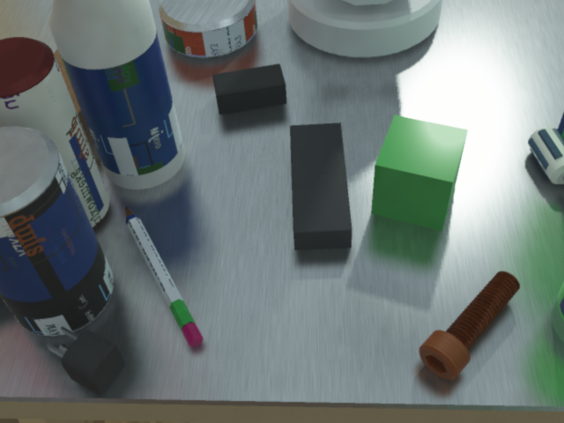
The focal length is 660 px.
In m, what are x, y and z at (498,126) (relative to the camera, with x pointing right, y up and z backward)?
(0.162, 0.064, -0.502)

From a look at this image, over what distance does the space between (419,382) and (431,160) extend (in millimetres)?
136

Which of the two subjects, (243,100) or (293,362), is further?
(243,100)

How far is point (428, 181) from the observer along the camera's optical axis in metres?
0.412

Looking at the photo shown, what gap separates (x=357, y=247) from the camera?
438 mm

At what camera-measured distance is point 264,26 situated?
0.600 m

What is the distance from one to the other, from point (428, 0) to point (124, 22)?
27.8 centimetres

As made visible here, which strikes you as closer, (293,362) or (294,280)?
(293,362)

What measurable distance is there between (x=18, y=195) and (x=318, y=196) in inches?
7.76

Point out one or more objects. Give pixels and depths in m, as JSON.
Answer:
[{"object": "can", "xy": [208, 25], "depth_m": 0.549}, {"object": "block", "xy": [249, 89], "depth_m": 0.513}]

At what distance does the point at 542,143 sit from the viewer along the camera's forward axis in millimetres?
463

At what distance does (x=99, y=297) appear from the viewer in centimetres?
40.2

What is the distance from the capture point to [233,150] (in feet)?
1.646

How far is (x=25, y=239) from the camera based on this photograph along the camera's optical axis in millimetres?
332

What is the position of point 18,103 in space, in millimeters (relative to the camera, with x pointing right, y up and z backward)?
(-146, 60, -360)

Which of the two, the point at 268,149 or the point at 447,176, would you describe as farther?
the point at 268,149

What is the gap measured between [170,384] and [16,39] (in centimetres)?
22.1

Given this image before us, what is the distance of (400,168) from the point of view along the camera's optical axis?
1.360 feet
